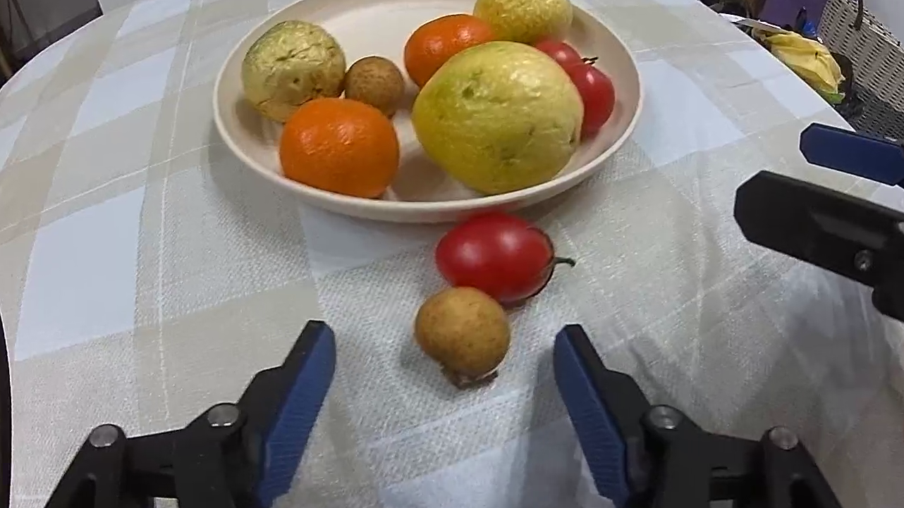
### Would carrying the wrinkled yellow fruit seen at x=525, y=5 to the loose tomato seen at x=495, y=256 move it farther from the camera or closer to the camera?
closer

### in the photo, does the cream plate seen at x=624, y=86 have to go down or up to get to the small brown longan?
down

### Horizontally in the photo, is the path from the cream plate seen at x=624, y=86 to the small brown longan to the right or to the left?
left

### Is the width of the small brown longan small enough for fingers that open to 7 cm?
yes

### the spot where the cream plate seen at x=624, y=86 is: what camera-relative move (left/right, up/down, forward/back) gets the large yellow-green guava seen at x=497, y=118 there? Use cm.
8.0 cm to the right / 3.8 cm up / 6.8 cm forward

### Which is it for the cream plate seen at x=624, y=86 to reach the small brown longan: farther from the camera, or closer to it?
closer

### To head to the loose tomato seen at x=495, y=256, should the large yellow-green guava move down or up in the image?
down

